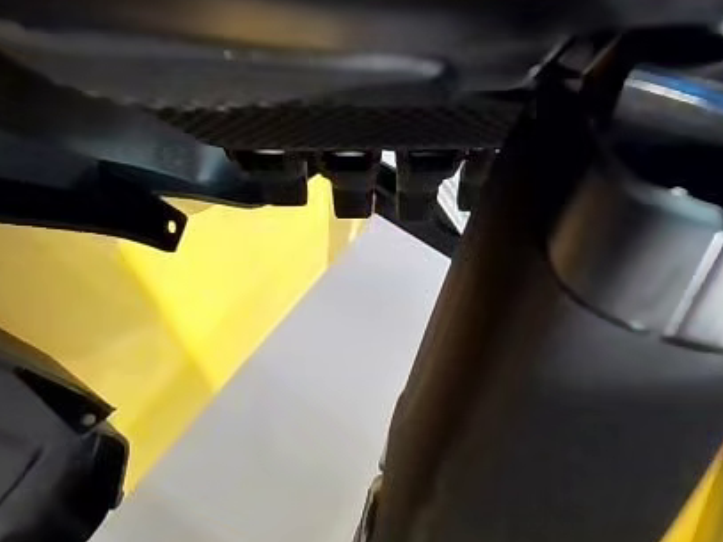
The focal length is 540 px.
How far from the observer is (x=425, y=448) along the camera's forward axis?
0.06 m

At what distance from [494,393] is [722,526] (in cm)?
52.7

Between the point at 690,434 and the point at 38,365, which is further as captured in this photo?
the point at 38,365

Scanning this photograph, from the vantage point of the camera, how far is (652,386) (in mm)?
54

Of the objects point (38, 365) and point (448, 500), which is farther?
point (38, 365)

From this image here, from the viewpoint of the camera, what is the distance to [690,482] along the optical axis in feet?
0.19

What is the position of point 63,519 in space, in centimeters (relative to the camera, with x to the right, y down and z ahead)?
(-14.5, 12.1, 27.6)

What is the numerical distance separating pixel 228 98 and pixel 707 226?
51 millimetres

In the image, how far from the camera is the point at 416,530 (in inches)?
2.62

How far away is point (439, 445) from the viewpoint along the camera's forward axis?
62 mm

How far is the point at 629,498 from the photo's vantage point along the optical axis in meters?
0.06

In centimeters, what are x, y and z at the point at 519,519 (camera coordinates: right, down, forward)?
(1.9, 2.9, 6.3)

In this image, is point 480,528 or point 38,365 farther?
point 38,365

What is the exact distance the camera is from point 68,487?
26.7 cm

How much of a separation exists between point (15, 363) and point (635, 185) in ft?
0.61

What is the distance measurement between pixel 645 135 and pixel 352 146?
0.145 feet

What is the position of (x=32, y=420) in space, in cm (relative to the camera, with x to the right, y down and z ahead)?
(-12.2, 5.5, 21.0)

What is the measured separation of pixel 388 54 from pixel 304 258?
0.37 m

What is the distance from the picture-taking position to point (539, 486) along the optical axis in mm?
61

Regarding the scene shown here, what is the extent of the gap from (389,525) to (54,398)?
0.16 meters

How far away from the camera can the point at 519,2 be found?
0.149 ft
